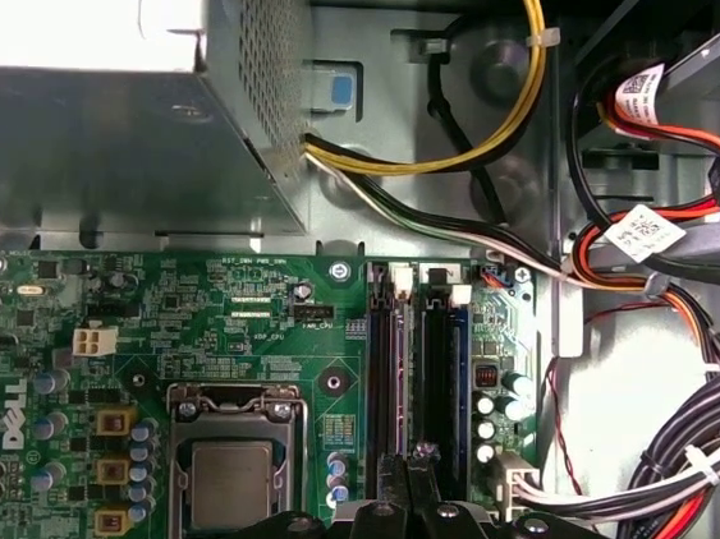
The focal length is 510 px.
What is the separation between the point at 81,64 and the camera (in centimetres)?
6.0

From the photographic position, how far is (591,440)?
0.696 feet

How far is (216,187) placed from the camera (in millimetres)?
121

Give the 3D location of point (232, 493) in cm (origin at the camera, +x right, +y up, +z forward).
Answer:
(-4.8, -8.4, 18.9)

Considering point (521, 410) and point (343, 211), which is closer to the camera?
point (521, 410)

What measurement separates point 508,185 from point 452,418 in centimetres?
10.0

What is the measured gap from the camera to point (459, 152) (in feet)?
0.707

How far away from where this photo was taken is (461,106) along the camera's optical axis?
0.713ft

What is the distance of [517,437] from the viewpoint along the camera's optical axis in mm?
192

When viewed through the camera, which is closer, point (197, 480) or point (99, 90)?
point (99, 90)

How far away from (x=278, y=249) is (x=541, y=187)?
114 mm

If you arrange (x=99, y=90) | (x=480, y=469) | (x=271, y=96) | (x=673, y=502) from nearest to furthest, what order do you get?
(x=99, y=90) → (x=271, y=96) → (x=673, y=502) → (x=480, y=469)

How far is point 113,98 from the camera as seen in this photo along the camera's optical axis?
0.224 ft

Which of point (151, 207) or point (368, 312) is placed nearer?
point (151, 207)

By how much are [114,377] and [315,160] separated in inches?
4.47

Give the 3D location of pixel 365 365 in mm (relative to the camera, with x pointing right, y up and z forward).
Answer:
(2, -38, 199)

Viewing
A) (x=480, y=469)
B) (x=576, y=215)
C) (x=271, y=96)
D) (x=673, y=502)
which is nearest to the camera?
(x=271, y=96)

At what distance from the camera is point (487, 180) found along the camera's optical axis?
8.33 inches

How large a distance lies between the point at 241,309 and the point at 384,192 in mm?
72

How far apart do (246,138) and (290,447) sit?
0.139 metres

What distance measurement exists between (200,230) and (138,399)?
0.227 feet

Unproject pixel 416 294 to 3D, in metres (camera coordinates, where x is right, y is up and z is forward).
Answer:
(0.022, -0.010, 0.195)

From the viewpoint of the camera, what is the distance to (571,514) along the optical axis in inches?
6.16
